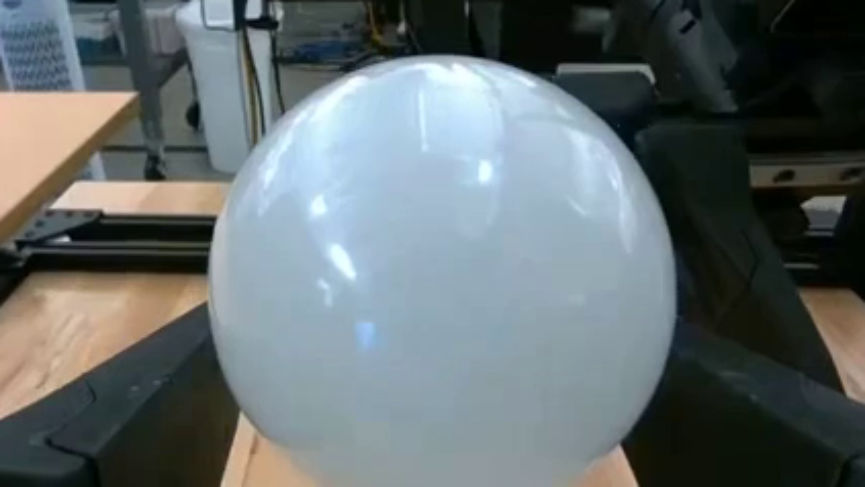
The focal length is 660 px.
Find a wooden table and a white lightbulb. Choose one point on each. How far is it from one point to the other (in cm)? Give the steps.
Wooden table: at (72, 346), depth ≈ 51.2 cm
White lightbulb: at (438, 283), depth ≈ 6.4 cm
Difference in the image plane ≈ 25.3 cm
Depth difference = 51.2 - 6.4 = 44.8 cm
Distance = √(difference in the image plane² + depth difference²) = √(25.3² + 44.8²) = 51.5 cm
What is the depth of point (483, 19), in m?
0.816
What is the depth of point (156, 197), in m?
0.707
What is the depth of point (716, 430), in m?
0.075
